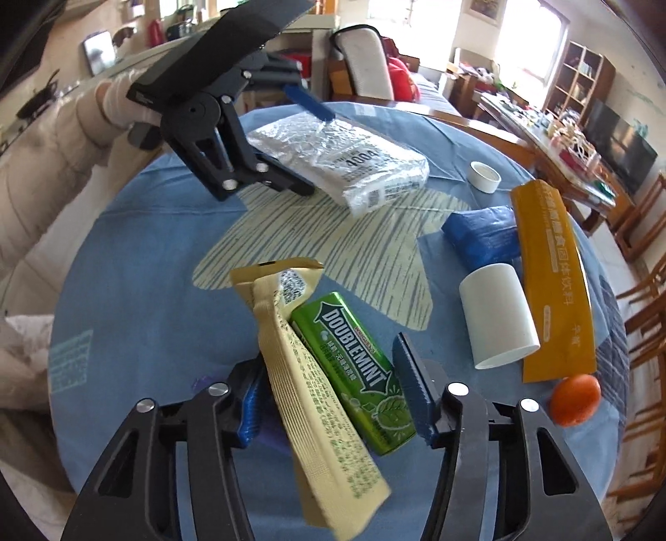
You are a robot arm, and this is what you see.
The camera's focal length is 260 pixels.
the white cap seen at (484,176) distance from viewpoint - 22.7 centimetres
the beige wrapper seen at (300,375) camera distance - 7.9 centimetres
distance between the white cup seen at (498,312) and the beige wrapper seen at (300,375) - 10.0 centimetres
viewer distance to the striped mat seen at (325,233) - 17.6 centimetres
sensor-to-long orange pouch seen at (550,271) distance - 12.5 centimetres
which farther pixel (291,366) or pixel (366,270) - pixel (366,270)
depth reading for the white cup seen at (498,312) - 11.1 centimetres
camera-nearest of the green gum pack seen at (354,366) and the round bench seen at (137,258) - the green gum pack
